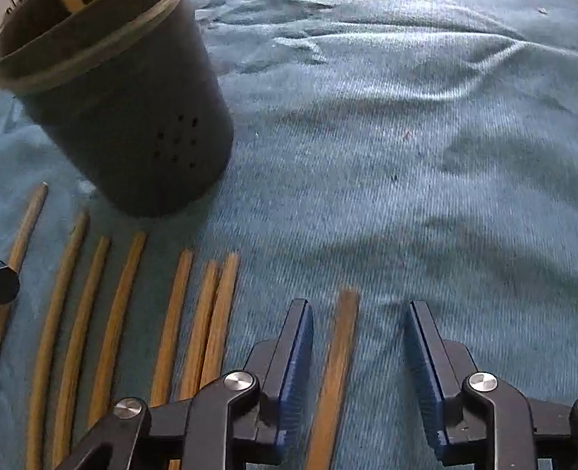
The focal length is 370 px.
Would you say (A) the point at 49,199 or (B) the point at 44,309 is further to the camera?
(A) the point at 49,199

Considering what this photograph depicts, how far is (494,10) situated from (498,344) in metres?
0.229

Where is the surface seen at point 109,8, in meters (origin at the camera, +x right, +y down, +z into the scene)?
(-0.054, -0.061, 0.082)

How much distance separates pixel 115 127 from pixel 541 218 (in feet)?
0.554

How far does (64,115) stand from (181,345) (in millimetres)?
93

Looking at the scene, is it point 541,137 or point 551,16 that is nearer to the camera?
point 541,137

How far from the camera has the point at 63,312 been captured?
0.504 feet

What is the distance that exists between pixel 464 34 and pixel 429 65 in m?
0.042

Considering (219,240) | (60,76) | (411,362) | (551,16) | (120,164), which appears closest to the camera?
(60,76)

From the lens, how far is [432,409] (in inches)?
2.96

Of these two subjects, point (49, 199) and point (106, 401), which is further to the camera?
point (49, 199)

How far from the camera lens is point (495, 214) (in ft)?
0.438

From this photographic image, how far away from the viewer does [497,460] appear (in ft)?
0.165

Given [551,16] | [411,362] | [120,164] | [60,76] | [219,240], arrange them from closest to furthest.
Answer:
[60,76] → [411,362] → [120,164] → [219,240] → [551,16]

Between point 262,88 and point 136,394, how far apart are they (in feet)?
0.526

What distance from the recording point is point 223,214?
159mm

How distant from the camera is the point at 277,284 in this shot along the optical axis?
140 millimetres

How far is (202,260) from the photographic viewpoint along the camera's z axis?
0.152m

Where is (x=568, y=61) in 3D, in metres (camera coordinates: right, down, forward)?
(0.170, -0.109, 0.165)

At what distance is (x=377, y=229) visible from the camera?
5.57 inches

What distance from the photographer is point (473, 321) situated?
11.9cm

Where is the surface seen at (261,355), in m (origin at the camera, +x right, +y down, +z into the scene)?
(-0.008, 0.031, 0.094)

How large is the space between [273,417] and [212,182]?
0.116 meters
